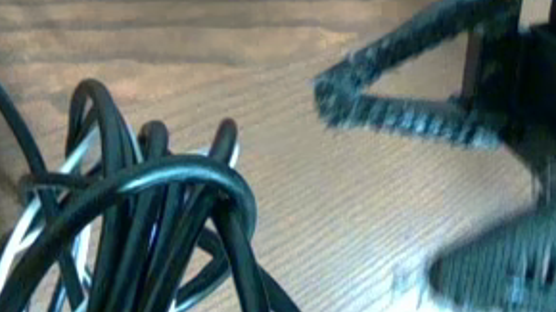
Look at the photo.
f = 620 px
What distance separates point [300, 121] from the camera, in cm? 34.1
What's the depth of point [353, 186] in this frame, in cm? 36.7
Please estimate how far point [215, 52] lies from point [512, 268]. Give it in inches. 7.8
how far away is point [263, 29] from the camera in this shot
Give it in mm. 329
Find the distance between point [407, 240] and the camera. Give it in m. 0.400
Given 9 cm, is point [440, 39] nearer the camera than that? No
